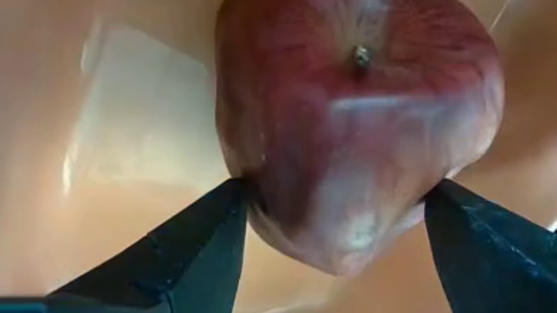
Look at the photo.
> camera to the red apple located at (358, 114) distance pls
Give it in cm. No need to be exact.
9 centimeters.
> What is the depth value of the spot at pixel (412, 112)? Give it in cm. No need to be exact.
9 centimeters.
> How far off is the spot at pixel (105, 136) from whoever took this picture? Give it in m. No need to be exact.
0.14 meters.
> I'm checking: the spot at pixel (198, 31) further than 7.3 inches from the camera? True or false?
False.
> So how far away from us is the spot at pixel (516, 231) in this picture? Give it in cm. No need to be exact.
8 centimeters.
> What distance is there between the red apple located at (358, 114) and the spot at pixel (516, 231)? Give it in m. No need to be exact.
0.03 meters.
